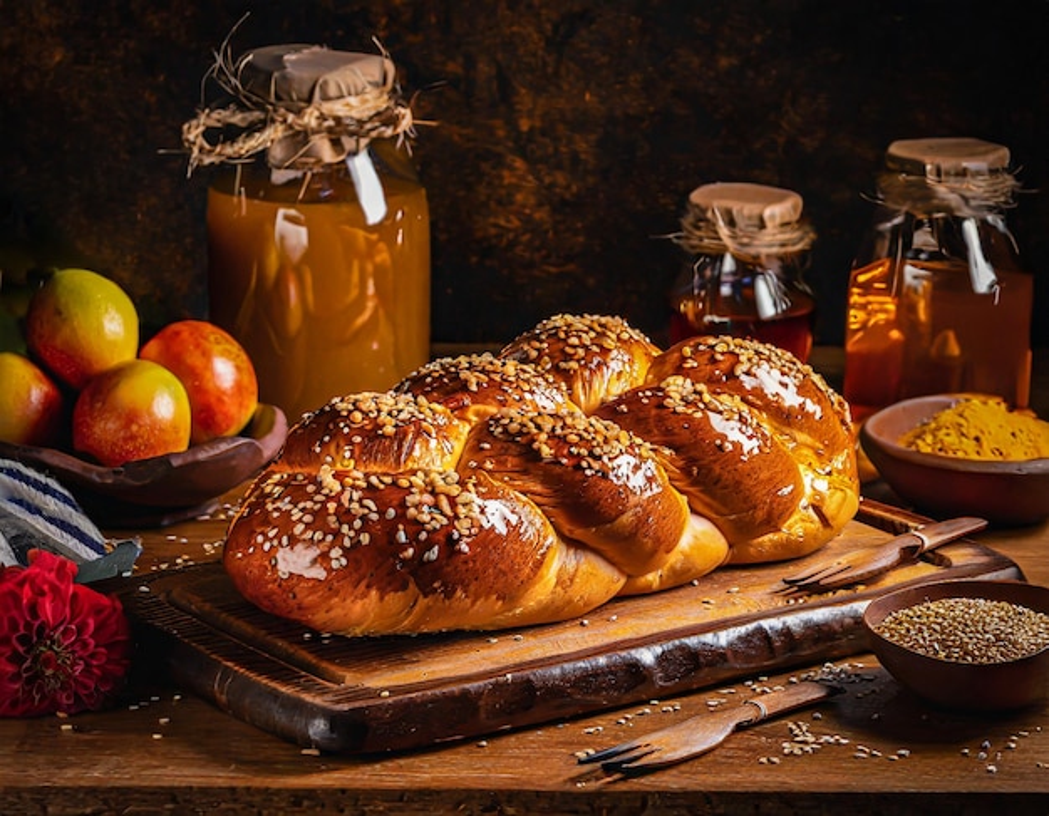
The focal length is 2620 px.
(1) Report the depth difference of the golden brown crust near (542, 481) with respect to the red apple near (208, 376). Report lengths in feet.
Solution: -0.7
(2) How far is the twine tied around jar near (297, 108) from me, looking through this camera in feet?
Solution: 4.5
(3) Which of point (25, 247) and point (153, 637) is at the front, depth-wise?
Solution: point (153, 637)
